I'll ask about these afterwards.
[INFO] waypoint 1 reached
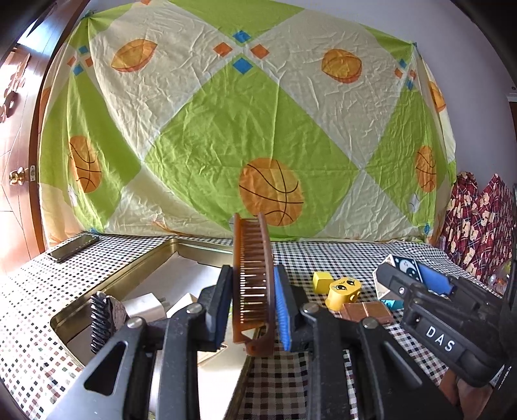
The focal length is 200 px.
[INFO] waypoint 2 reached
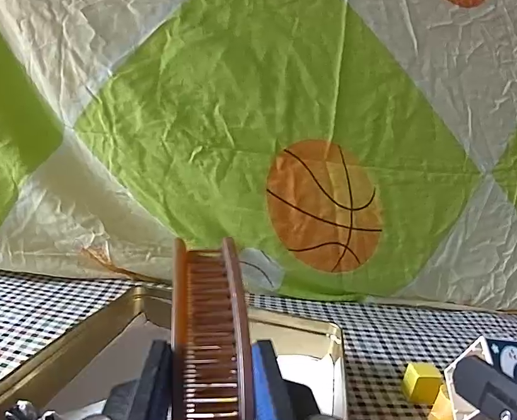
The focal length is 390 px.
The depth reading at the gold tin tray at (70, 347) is 24.1 cm.
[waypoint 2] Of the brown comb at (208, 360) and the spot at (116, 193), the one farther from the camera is the spot at (116, 193).
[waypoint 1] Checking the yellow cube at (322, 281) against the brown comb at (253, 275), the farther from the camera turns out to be the yellow cube.
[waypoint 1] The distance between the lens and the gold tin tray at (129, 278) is 23.8 cm.
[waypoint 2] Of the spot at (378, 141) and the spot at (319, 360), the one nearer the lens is the spot at (319, 360).
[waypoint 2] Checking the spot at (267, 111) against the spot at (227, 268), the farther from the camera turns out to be the spot at (267, 111).
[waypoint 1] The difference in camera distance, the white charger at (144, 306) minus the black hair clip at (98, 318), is 7.3 cm.
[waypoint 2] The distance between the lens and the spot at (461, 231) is 48.5 cm.
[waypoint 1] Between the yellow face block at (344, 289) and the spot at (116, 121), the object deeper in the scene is the spot at (116, 121).
